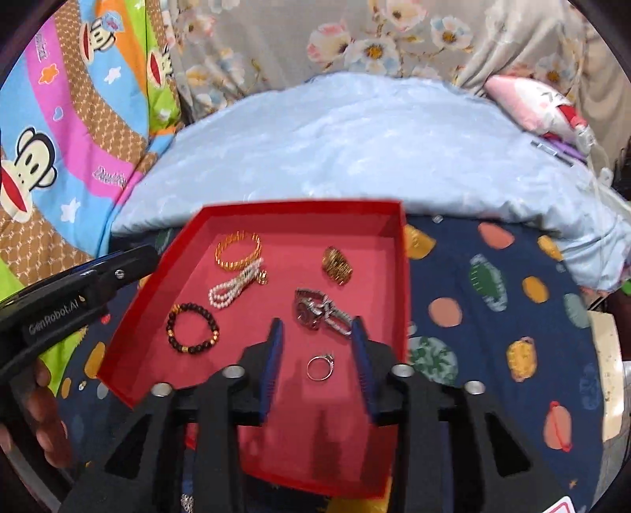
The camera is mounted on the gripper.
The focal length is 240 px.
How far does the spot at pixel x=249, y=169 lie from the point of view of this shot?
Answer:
35.9 cm
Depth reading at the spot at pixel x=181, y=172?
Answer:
41.6 cm
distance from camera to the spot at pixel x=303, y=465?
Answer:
12.8 cm
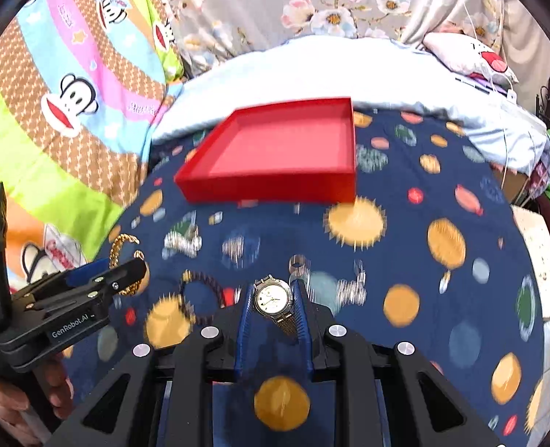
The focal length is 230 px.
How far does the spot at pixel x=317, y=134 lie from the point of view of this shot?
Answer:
37.4 cm
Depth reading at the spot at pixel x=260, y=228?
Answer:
26.3 cm
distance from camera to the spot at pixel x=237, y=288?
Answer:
22.3 cm
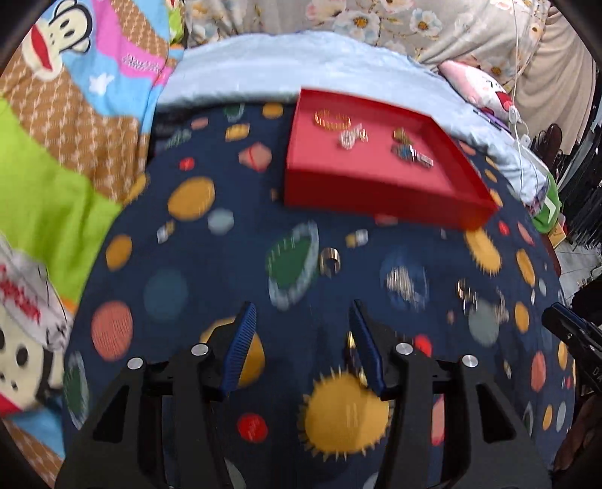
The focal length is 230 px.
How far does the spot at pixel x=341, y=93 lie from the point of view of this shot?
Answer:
31.8 cm
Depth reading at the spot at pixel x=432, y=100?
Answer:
47.0 cm
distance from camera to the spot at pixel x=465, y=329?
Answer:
16.4 cm
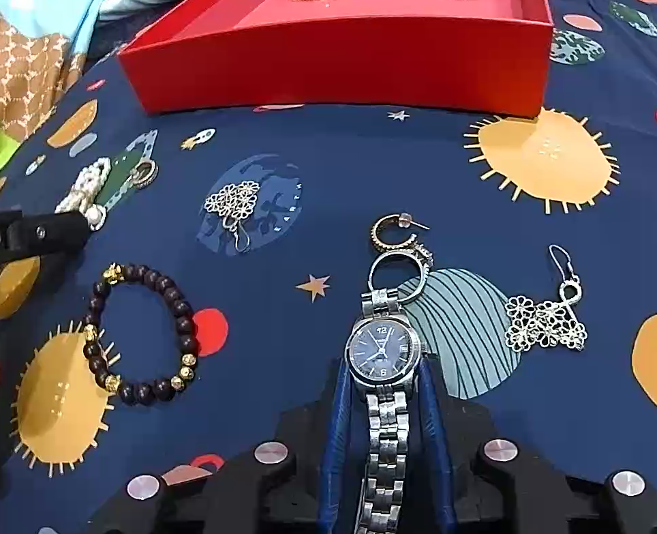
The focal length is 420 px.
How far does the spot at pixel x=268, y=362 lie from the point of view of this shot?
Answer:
14.0 cm
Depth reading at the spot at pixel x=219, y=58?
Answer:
20.0 cm
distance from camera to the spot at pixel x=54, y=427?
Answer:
14.1 cm
